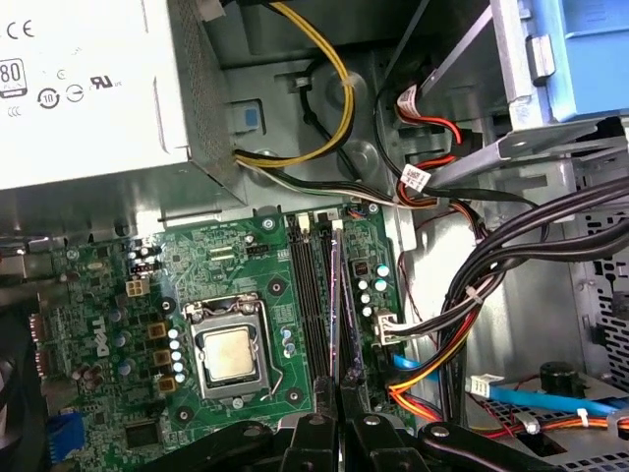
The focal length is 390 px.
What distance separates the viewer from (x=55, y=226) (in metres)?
0.223

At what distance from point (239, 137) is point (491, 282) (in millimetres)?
191

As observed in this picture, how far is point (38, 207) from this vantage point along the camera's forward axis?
0.526ft

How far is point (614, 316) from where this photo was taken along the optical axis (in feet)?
0.867

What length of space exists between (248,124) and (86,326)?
0.581 feet

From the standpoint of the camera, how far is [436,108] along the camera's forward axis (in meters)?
0.235

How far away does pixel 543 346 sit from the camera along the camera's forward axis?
29.3 cm

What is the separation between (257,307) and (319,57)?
182mm

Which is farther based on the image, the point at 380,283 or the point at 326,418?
the point at 380,283

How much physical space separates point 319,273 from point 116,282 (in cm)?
13.7

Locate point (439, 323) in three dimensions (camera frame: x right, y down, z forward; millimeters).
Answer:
(72, 46, 221)

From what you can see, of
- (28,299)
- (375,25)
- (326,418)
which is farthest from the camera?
(375,25)

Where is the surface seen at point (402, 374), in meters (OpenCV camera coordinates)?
(0.053, 0.079, 0.230)

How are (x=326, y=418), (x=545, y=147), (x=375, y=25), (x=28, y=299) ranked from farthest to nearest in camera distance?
(x=375, y=25) → (x=28, y=299) → (x=545, y=147) → (x=326, y=418)

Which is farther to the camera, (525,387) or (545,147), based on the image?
(525,387)

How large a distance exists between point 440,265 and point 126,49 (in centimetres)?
24.0

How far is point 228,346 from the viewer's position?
10.14 inches

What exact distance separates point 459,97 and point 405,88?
0.036 metres

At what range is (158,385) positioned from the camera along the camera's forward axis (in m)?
0.254

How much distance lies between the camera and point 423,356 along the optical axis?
284 mm

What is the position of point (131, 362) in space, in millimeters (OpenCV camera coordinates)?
(-122, 81, 260)

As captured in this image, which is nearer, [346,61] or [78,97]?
[78,97]

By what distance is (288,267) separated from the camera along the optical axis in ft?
0.877
